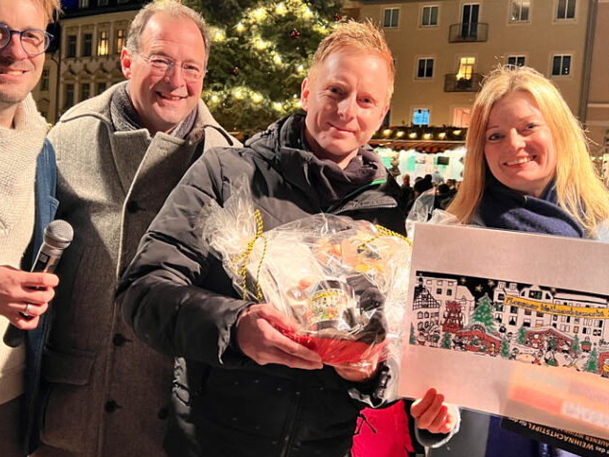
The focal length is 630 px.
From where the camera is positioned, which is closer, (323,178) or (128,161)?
(323,178)

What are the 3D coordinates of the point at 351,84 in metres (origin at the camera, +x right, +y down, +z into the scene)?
(0.11, -0.34, 1.52)

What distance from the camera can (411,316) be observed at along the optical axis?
124 centimetres

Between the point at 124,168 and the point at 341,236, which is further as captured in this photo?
the point at 124,168

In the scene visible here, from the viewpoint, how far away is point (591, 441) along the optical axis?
1.24 meters

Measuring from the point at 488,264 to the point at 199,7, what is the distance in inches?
348

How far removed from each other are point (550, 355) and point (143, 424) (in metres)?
1.16

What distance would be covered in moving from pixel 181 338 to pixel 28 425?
78 cm

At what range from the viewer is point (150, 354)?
181 centimetres

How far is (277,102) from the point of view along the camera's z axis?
9.51 meters

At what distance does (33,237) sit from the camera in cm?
165

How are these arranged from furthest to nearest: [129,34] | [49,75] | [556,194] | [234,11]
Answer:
[234,11] > [49,75] > [129,34] > [556,194]

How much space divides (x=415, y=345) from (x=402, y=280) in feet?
0.43

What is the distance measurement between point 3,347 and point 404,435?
1494mm

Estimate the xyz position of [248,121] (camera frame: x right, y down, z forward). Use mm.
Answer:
(-850, -1618, 9534)

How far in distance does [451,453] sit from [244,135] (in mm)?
9372

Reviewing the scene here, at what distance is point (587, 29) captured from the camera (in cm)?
1879

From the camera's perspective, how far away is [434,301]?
4.05 ft

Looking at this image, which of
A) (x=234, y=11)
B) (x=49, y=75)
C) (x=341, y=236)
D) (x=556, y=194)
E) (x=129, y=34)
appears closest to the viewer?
(x=341, y=236)

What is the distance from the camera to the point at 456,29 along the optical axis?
20.0 metres

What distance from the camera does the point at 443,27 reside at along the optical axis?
20.3m

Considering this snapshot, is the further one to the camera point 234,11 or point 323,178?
point 234,11

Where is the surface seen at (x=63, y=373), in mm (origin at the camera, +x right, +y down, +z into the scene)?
(-694, 416, 1790)
